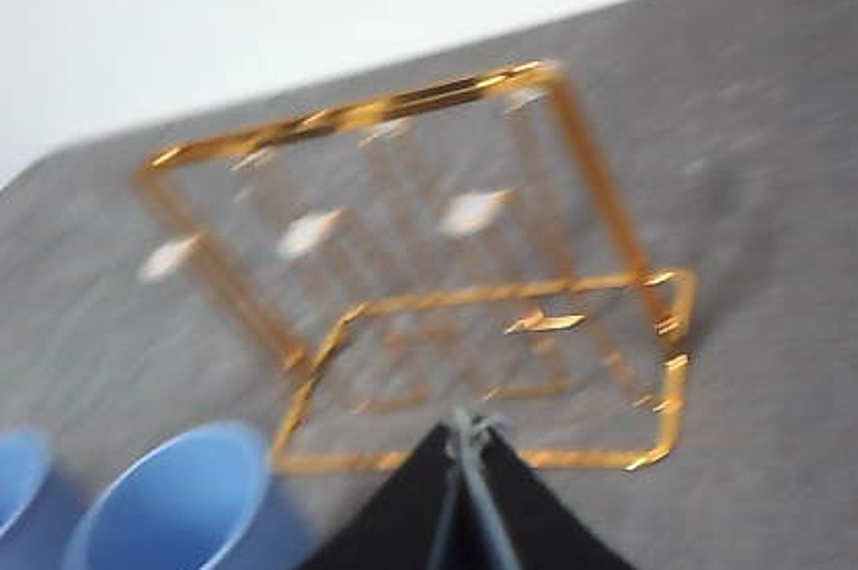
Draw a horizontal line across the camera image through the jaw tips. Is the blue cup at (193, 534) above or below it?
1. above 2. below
2. below
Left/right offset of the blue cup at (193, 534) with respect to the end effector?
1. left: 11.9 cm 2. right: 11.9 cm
1. left: 11.9 cm
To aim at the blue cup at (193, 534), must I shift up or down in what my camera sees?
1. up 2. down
2. down
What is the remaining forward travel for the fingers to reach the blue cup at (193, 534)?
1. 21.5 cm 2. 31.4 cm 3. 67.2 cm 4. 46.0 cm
1. 21.5 cm
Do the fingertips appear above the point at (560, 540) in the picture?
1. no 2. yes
2. yes
